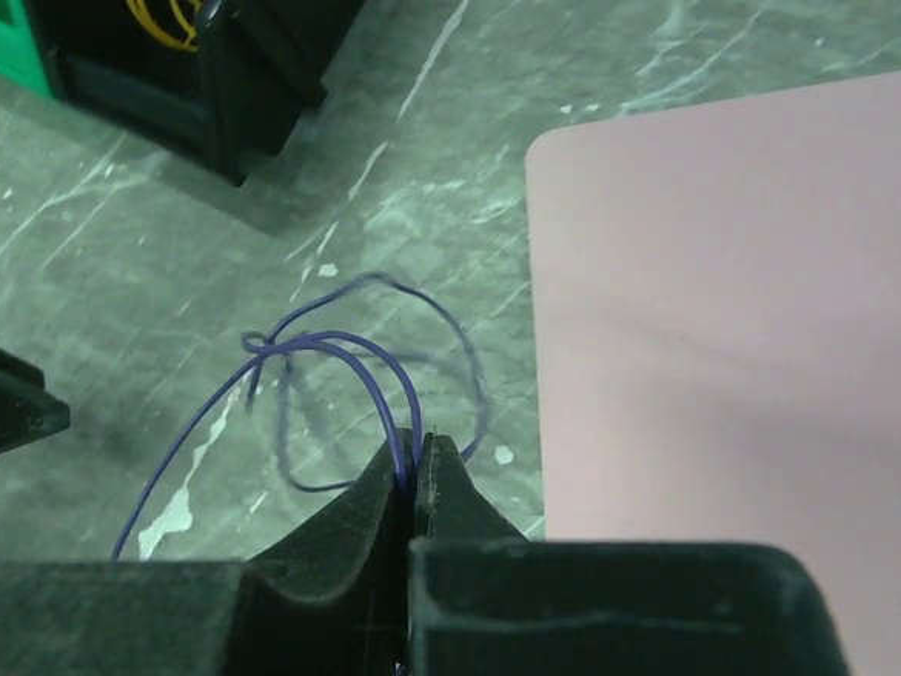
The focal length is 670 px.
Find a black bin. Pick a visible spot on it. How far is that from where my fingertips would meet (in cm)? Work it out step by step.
Where the fingertips would meet: pixel (423, 450), depth ≈ 14.9 cm
Black bin: pixel (217, 99), depth ≈ 25.9 cm
Ahead = object depth - fingertip depth = 25.9 - 14.9 = 11.0 cm
Right of the fingertips ≈ -8.4 cm
Down from the fingertips ≈ -12.3 cm
Distance = √(ahead² + right² + down²) = √(11.0² + (-8.4)² + (-12.3)²) = 18.5 cm
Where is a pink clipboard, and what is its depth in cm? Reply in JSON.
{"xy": [810, 247], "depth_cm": 23.8}
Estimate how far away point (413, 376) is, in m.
0.27
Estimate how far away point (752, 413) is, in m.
0.23
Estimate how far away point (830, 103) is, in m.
0.25
